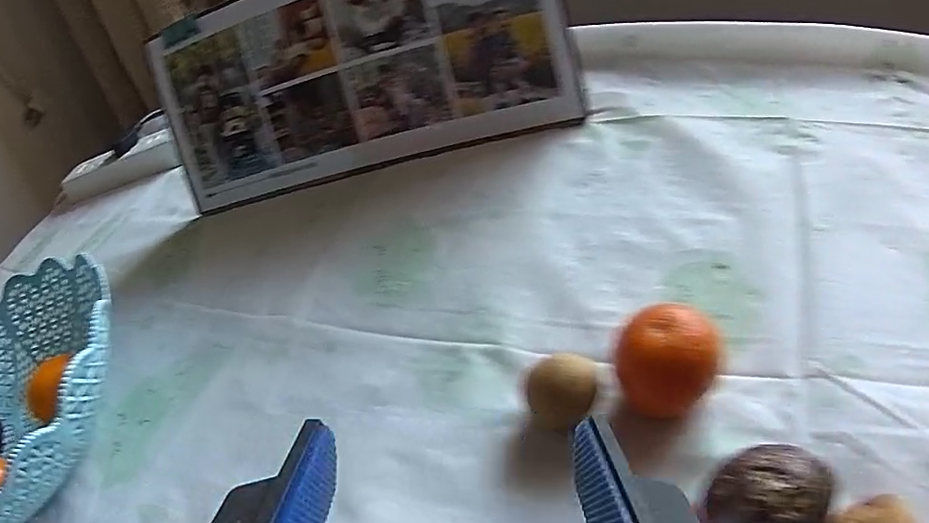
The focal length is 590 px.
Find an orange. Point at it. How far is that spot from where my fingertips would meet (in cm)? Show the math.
Where the fingertips would meet: at (459, 442), depth ≈ 12.9 cm
Orange: at (671, 346), depth ≈ 17.7 cm
Forward = object depth − fingertip depth = 17.7 − 12.9 = 4.8 cm
Right of the fingertips ≈ 6.7 cm
Down from the fingertips ≈ -1.5 cm
Straight-line distance = √(forward² + right² + down²) = √(4.8² + 6.7² + (-1.5)²) = 8.4 cm
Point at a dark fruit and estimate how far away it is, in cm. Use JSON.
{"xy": [772, 494], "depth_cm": 13.6}
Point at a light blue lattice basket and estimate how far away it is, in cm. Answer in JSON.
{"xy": [52, 311], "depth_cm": 32.0}
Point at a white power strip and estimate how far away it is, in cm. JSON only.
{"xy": [153, 156], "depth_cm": 52.1}
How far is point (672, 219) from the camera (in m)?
0.265
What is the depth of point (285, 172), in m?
0.396
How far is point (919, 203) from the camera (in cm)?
22.0
